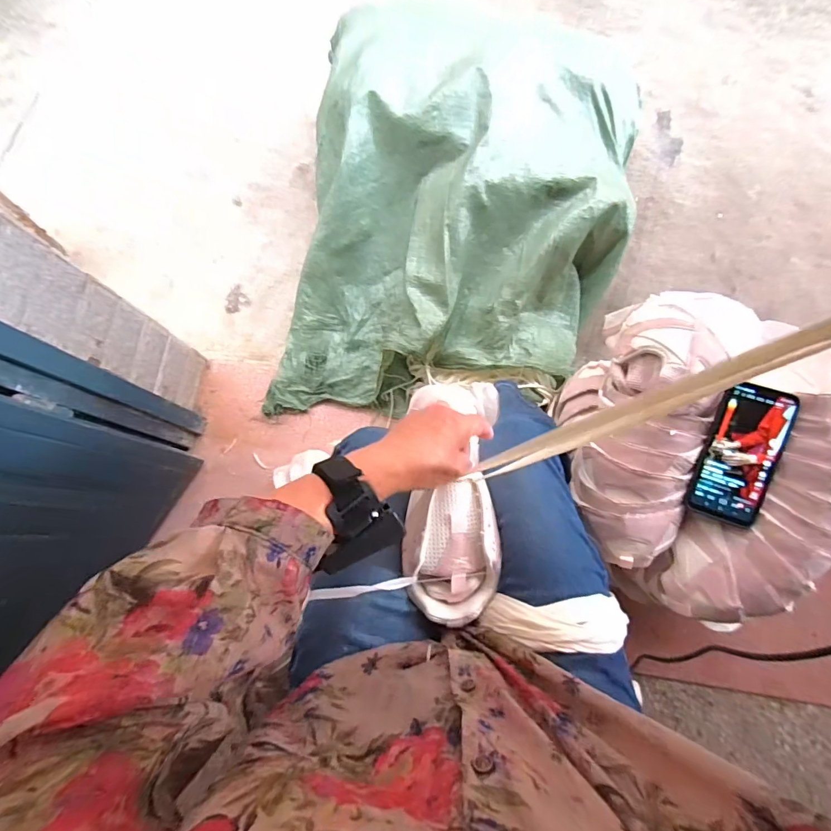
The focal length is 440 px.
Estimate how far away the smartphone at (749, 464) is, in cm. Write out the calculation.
Edge pixels: (768, 388), (717, 519)
Physical span across the view ≈ 16.8 cm
Span in the image = √((768 - 717)² + (519 - 388)²) = 141 px
Distance = focal length · physical span / span in the image = 440 · 16.8 / 141 = 52.4 cm
